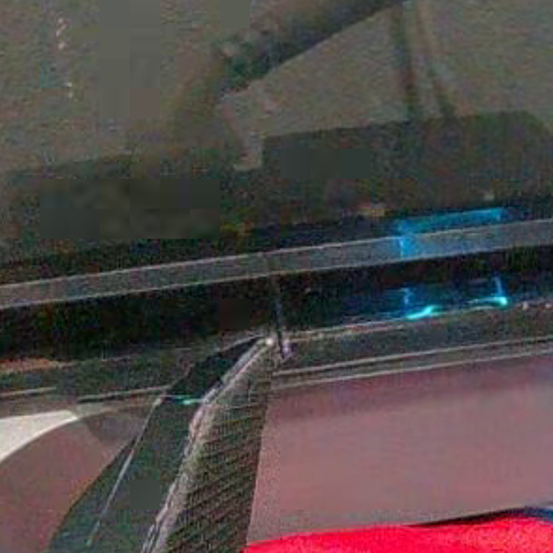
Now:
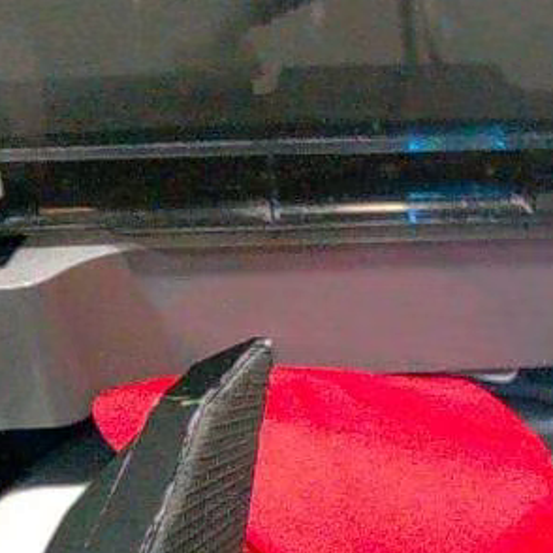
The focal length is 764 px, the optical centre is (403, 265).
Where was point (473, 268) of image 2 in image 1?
[543, 387]
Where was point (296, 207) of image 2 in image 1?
[312, 334]
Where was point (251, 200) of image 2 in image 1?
[249, 331]
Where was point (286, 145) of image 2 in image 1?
[291, 255]
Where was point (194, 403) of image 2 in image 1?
on the gripper
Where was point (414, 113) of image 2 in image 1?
[455, 198]
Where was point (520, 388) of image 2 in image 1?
out of view
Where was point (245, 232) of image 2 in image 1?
hidden
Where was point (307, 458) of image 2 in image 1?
out of view
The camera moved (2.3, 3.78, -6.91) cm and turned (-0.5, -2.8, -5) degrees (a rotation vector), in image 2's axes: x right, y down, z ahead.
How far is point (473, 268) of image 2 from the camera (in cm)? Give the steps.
In image 1: (543, 387)
Lens distortion: small
Corrected for the turn = (543, 387) rotated by (0.5, 2.8, 5) degrees = (571, 395)
Shift in y = 395 - 268 = 127 px
Pixels from centre = 395 - 265 = 130 px
Depth = (focal length × move down - pixels from centre × move ahead) / shift = (764 × 3.78 - 130 × (-6.91)) / 127 = (2887.92 - (-898.3)) / 127 = 3786.22 / 127 = 29.8 cm
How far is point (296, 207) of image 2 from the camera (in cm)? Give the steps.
In image 1: (312, 334)
Lens distortion: small
Corrected for the turn = (312, 334) rotated by (0.5, 2.8, 5) degrees = (344, 320)
Shift in y = 320 - 207 = 113 px
Pixels from centre = 320 - 265 = 55 px
Depth = (focal length × move down - pixels from centre × move ahead) / shift = (764 × 3.78 - 55 × (-6.91)) / 113 = (2887.92 - (-380.05)) / 113 = 3267.97 / 113 = 28.9 cm
